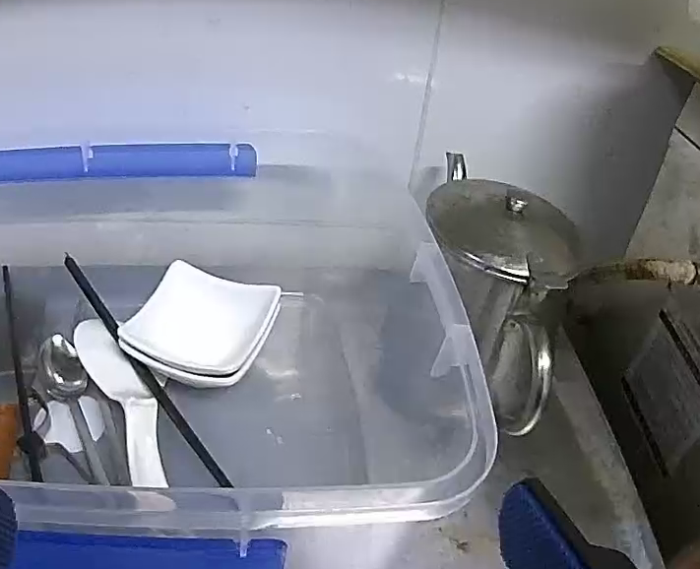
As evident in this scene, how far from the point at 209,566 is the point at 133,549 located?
0.029 m

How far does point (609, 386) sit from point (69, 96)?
1.589ft

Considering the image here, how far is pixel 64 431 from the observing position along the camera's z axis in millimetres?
317

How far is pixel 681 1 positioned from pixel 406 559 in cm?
46.4

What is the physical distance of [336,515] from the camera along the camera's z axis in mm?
195

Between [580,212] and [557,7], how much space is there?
0.627ft

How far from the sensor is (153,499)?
0.608ft

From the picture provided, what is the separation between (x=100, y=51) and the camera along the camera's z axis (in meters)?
0.386

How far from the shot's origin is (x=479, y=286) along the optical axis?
1.089ft

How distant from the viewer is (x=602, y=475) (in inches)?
14.57

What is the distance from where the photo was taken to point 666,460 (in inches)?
16.08

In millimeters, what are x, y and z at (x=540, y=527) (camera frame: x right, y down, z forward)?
(35, 42, 98)

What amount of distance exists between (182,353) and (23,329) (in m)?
0.122

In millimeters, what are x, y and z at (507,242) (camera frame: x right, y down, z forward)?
(91, -24, 341)

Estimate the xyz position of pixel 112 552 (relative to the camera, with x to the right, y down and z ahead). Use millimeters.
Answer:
(-86, 101, 198)

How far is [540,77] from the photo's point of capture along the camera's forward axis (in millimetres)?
446

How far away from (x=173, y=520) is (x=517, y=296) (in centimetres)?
22.1

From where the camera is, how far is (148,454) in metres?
0.317
